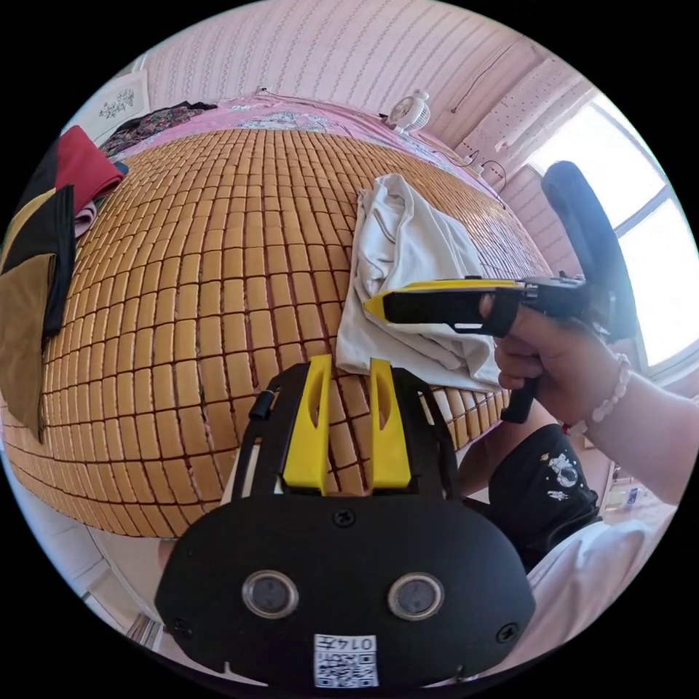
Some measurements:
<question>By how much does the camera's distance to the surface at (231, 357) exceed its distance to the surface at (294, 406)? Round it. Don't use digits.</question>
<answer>Seven centimetres</answer>
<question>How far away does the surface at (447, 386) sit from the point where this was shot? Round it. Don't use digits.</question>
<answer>Twenty-three centimetres</answer>
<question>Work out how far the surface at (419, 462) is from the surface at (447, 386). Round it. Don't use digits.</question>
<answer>Nineteen centimetres</answer>
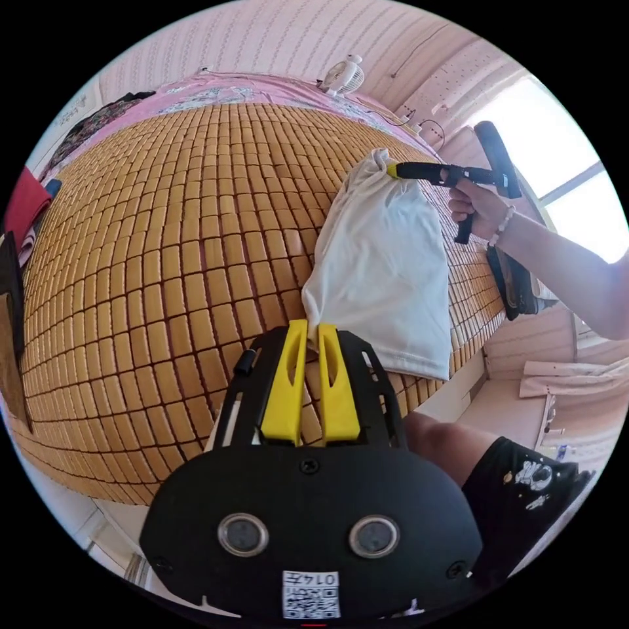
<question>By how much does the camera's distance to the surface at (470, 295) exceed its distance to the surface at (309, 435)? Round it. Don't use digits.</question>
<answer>Seventeen centimetres</answer>
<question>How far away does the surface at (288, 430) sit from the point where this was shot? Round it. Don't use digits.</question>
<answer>Six centimetres</answer>
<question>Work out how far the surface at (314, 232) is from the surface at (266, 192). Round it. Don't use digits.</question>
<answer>Nine centimetres</answer>
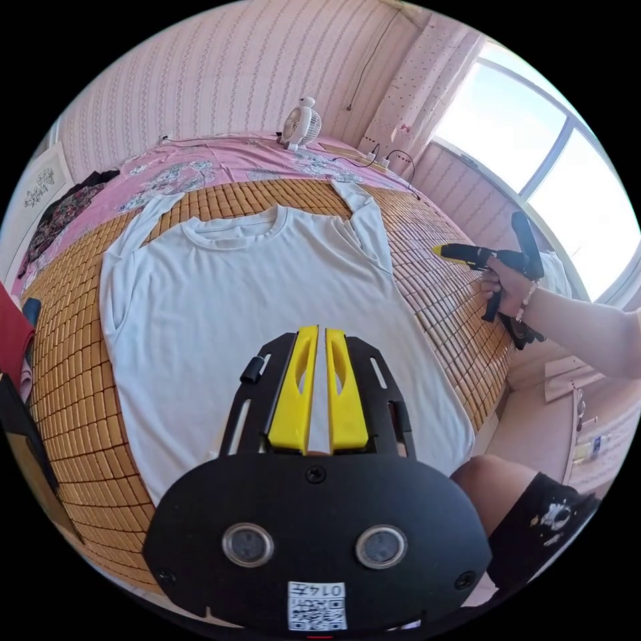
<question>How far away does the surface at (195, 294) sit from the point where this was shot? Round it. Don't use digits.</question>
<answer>Twenty-four centimetres</answer>
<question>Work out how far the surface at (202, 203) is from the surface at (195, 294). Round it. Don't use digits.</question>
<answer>Twenty-nine centimetres</answer>
